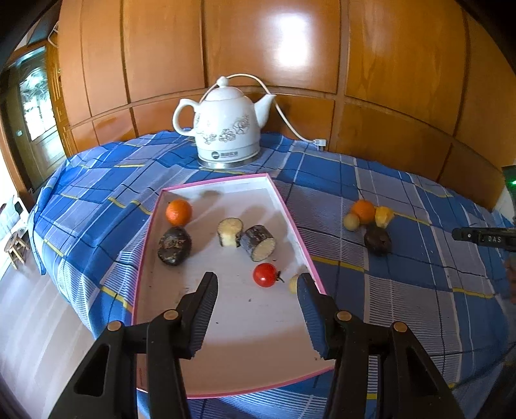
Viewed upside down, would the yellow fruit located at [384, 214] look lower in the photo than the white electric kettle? no
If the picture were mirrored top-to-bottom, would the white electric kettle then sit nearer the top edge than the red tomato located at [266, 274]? no
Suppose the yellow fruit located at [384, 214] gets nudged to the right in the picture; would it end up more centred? no
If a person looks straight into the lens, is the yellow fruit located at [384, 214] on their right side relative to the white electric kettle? no
